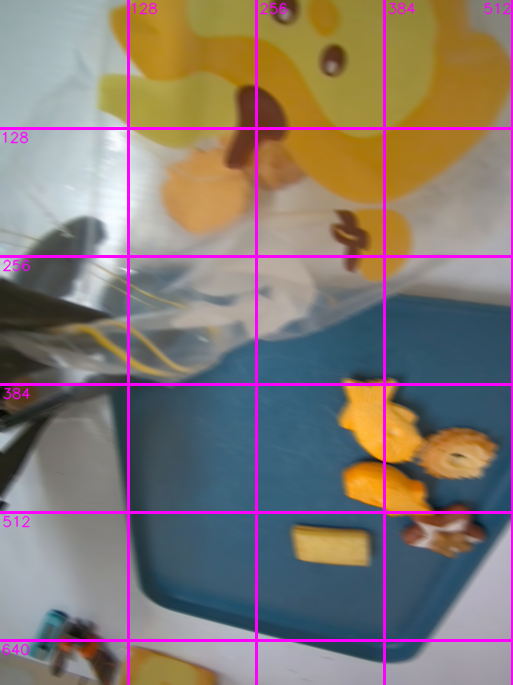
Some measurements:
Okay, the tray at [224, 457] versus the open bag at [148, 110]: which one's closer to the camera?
open bag
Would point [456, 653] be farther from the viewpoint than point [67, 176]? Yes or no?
yes
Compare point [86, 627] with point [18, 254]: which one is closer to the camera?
point [18, 254]
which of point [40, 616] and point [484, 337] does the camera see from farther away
point [40, 616]
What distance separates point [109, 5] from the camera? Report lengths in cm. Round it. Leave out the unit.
13
